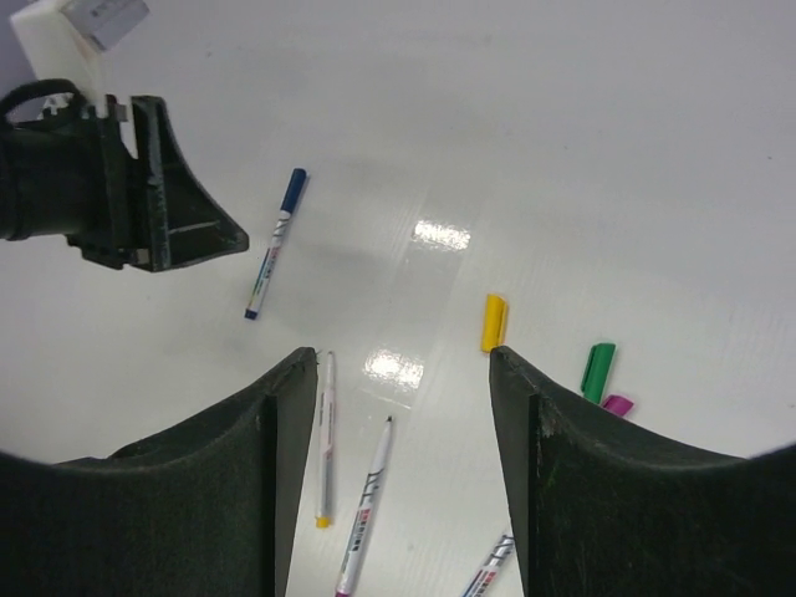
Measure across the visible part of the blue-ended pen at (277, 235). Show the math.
Physical size ≈ 14.1 cm
Endpoints: (249, 319), (301, 169)
Apparent size = √((301 - 249)² + (319 - 169)²) = 159 px
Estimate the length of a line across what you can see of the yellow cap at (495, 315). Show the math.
Physical size ≈ 3.8 cm
Endpoints: (491, 348), (498, 296)
Apparent size = √((498 - 491)² + (348 - 296)²) = 52 px
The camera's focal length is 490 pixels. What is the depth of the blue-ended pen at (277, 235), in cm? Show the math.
Depth = focal length · physical size / apparent size = 490 · 14.1 / 159 = 43.5 cm
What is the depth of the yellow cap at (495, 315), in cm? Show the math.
Depth = focal length · physical size / apparent size = 490 · 3.8 / 52 = 35.8 cm
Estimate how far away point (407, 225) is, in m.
0.399
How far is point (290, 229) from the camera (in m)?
0.435
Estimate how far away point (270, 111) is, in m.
0.477
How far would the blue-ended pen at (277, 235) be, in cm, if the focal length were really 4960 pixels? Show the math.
Depth = focal length · physical size / apparent size = 4960 · 14.1 / 159 = 439.8 cm
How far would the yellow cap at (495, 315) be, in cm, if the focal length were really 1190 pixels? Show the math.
Depth = focal length · physical size / apparent size = 1190 · 3.8 / 52 = 87.0 cm
